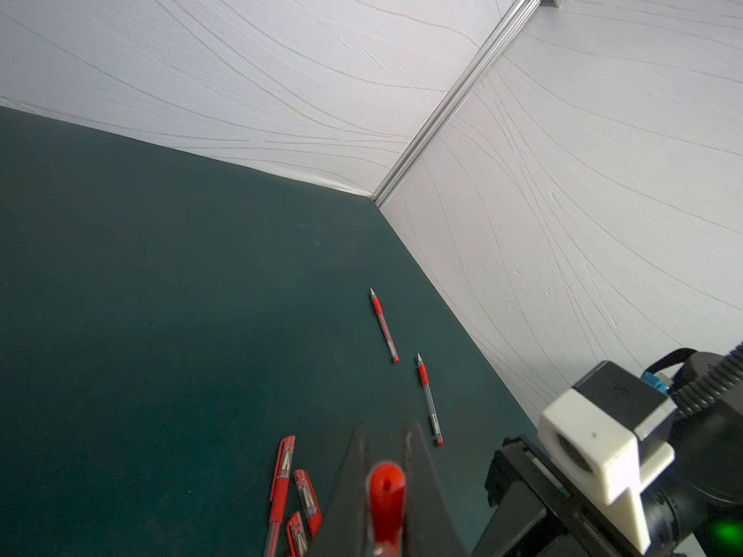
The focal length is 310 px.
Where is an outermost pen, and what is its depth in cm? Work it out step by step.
Location: (374, 296)
Opposite edges: (371, 288), (396, 362)
Apparent size = √((396 − 371)² + (362 − 288)²) = 78 px
Actual size ≈ 13.1 cm
Distance from the camera = focal length × actual size / apparent size = 310 × 13.1 / 78 = 52.1 cm
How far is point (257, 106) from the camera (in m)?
0.50
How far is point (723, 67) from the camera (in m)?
0.48
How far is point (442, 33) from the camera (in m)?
0.61
